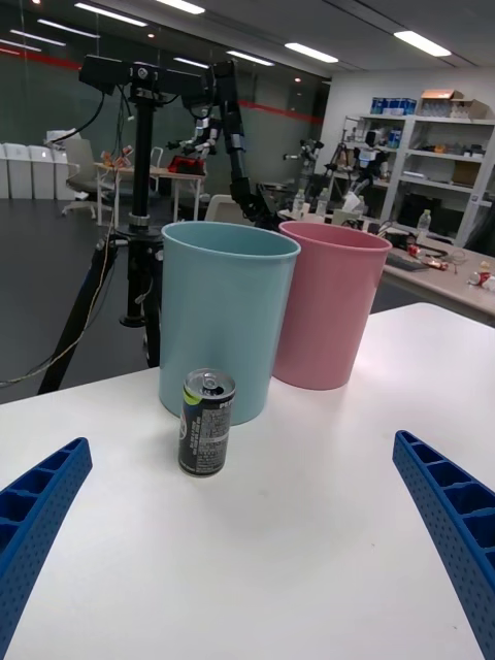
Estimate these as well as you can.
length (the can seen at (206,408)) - 11.1 cm
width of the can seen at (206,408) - 4.9 cm
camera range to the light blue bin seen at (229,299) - 42.7 cm
